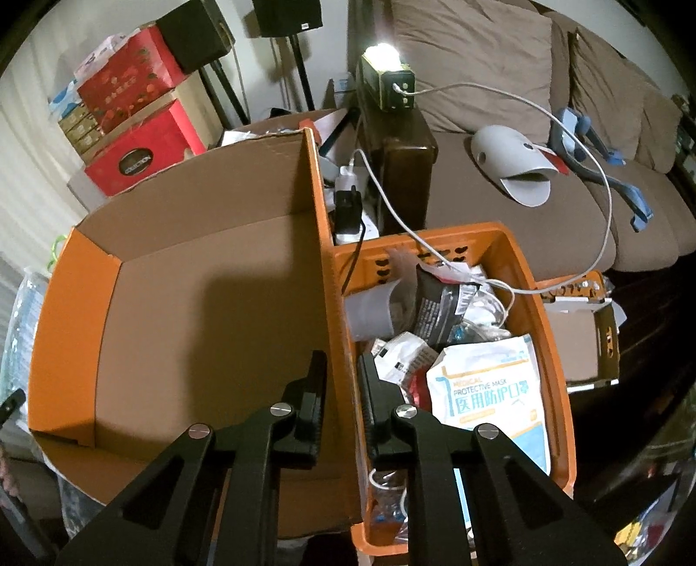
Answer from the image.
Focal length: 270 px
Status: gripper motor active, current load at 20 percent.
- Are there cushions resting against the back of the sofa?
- Yes, there are cushions resting against the back of the sofa.
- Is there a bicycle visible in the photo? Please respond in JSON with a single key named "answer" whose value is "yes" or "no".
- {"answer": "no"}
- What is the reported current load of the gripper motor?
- The reported current load of the gripper motor is 20 percent.
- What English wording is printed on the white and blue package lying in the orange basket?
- The package bears the English words "Medical Protective Mask".
- Estimate how far the red cartons at pixel [144, 161] lies from the spot at [459, 398] in the physical scene. (in inches)
- 31.6 in
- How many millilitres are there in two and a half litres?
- There are 2,500 millilitres in two and a half litres.
